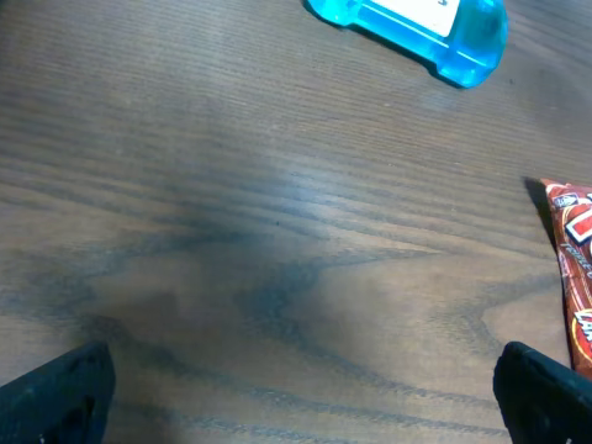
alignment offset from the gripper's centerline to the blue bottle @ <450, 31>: 9 centimeters to the right and 7 centimeters up.
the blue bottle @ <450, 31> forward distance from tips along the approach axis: 21 centimeters.
